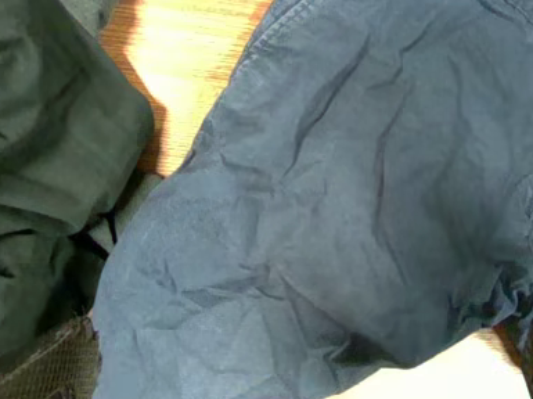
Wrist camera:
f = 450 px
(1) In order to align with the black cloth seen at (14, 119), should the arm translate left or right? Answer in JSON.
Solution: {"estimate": "left"}
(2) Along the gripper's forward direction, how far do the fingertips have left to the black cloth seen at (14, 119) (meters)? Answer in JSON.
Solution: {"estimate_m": 0.13}
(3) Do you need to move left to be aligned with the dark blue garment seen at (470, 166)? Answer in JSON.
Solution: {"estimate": false}
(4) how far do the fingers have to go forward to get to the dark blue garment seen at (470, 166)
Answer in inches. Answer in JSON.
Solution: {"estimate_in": 9}
